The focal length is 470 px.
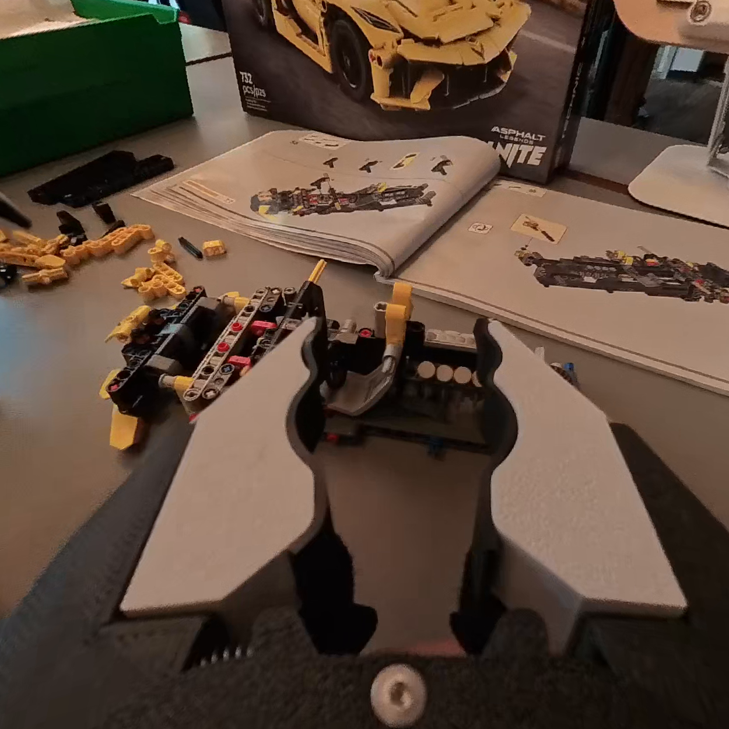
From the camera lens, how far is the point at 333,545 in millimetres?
191

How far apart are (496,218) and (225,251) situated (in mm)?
213

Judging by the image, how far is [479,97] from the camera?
0.415 metres

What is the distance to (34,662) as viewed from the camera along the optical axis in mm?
59

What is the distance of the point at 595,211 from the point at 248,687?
0.421 m

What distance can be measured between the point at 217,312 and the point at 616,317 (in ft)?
0.783

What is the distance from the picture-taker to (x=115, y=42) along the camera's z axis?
0.490m

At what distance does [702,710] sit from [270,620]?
0.167 ft

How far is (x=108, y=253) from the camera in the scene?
37.1 cm

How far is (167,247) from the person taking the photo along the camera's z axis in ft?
1.147

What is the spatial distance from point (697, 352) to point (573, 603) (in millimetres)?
261

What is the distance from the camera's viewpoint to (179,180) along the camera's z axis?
1.502ft

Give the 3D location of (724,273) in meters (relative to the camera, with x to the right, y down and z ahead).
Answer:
(0.254, -0.064, 0.309)

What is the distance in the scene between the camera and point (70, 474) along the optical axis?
9.02 inches

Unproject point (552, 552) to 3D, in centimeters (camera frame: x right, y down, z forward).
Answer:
(2.8, 2.8, 6.6)

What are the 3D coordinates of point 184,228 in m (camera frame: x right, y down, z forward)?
(-0.141, -0.108, 0.393)

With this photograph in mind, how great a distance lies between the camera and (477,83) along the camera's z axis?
0.409 metres
